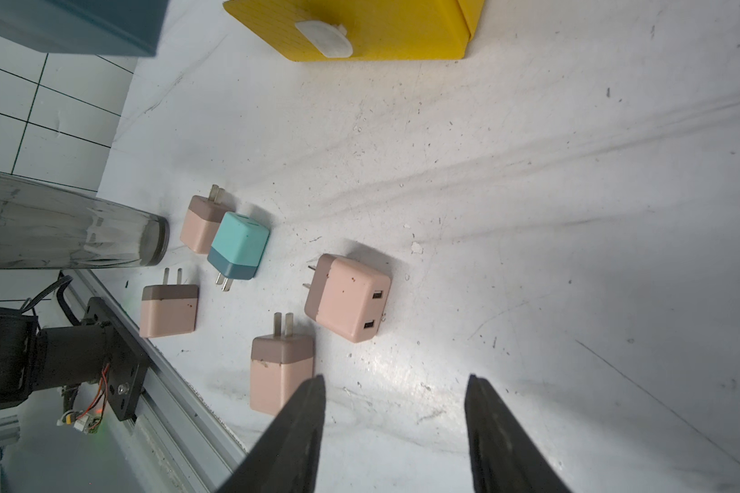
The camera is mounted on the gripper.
1. Which side of the teal plug do I nudge, left or right, so it ends up farther from the middle of the image?
Right
2. If this photo were rotated 90 degrees counterclockwise, would the teal plug end up nearer the bottom or top?
Bottom
